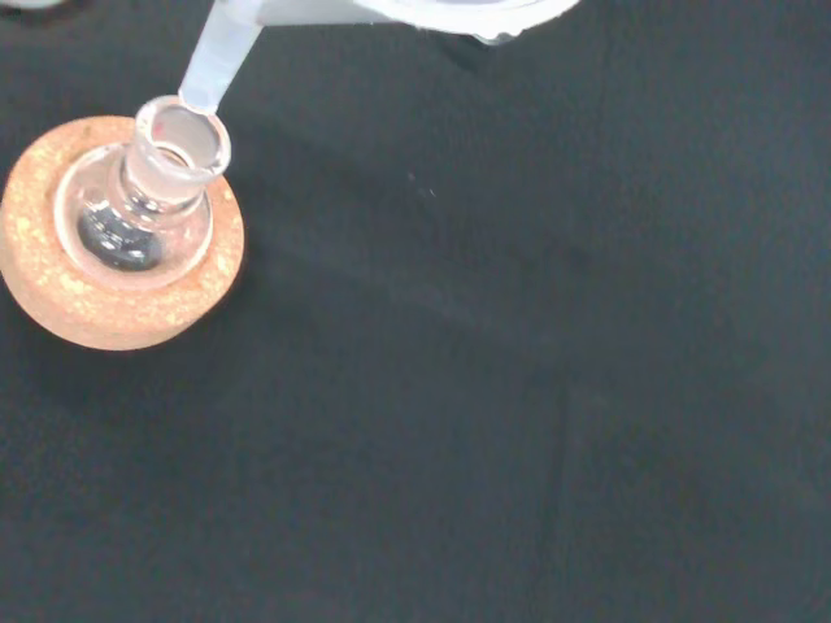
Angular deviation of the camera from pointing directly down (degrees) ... 35
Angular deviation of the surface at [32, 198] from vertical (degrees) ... 83
